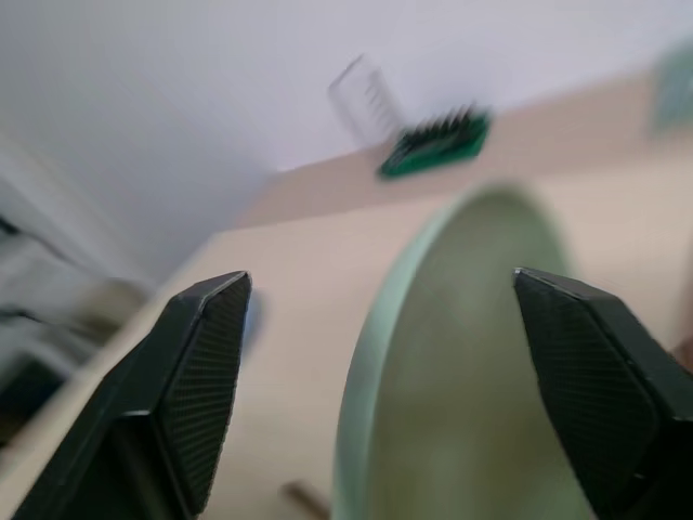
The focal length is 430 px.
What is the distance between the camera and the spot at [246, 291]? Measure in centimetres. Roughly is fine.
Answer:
10 cm.
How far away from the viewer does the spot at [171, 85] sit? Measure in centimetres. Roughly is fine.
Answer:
86 cm.
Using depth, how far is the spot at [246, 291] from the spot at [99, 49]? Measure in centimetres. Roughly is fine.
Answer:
101 cm.
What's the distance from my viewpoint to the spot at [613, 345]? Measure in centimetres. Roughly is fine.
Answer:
7 cm.
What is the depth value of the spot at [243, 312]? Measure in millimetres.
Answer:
96 mm.
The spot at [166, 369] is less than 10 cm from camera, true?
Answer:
Yes.
